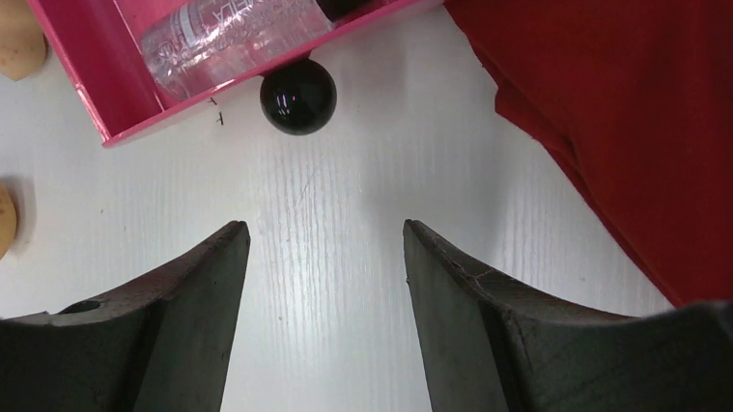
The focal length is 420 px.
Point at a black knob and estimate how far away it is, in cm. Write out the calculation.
Pixel: (299, 96)
Edges: (264, 114), (333, 84)
Apparent size = √((333 - 264)² + (114 - 84)²) = 75 px
True size ≈ 2.9 cm
Depth = focal length · true size / apparent size = 420 · 2.9 / 75 = 16.2 cm
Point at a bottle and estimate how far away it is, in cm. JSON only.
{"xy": [276, 4], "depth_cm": 14.1}
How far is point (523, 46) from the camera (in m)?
0.168
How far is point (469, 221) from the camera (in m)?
0.198
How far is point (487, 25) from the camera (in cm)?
17.2
